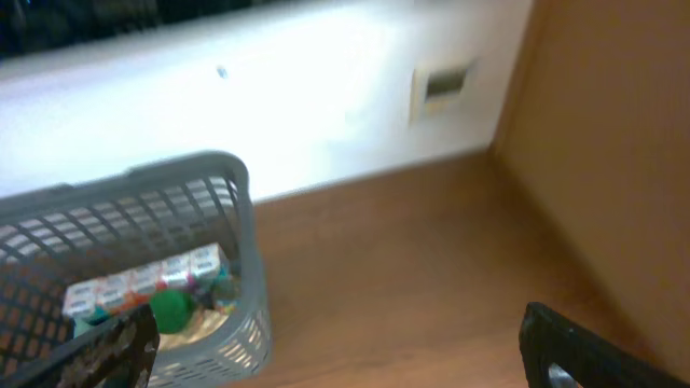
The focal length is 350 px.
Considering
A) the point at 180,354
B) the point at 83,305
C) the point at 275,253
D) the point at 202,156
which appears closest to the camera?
the point at 180,354

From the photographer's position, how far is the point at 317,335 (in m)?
0.62

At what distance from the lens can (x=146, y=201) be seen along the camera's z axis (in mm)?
552

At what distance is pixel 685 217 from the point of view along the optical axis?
473 millimetres

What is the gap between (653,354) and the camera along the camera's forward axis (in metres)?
0.56

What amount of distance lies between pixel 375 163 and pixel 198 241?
42.4 centimetres

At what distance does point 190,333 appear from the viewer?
55.4 centimetres

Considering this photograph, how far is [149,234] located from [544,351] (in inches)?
25.51

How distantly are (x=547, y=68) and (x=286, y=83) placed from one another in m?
0.49

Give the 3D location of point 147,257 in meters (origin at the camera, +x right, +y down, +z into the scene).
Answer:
(-0.358, 0.118, 0.638)

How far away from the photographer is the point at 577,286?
25.05 inches

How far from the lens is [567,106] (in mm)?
635

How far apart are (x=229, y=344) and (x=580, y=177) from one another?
25.53 inches

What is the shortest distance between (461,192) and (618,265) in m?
0.31

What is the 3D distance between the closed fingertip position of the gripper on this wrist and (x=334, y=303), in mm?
585

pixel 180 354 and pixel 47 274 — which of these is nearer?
pixel 180 354

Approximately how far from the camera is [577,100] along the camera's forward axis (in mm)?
610

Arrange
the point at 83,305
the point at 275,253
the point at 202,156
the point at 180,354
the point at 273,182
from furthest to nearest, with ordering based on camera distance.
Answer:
the point at 273,182
the point at 275,253
the point at 83,305
the point at 202,156
the point at 180,354

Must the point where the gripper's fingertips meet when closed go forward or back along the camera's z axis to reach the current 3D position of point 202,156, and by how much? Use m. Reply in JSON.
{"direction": "forward", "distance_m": 0.440}

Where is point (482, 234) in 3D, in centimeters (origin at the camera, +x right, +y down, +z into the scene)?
(29.1, 8.7, 72.3)

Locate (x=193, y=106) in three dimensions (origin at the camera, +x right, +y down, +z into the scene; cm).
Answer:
(-25.9, -15.1, 60.8)

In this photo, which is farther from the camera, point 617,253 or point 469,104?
point 469,104

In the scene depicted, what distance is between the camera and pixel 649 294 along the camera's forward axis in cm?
55.0

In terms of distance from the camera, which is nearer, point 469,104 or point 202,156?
point 202,156

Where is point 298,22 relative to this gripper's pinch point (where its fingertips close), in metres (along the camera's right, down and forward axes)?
(-0.069, -0.302, 0.452)

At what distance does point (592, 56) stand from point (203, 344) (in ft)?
2.29

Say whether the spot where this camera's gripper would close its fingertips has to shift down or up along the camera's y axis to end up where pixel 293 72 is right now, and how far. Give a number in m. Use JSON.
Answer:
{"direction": "up", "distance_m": 0.245}
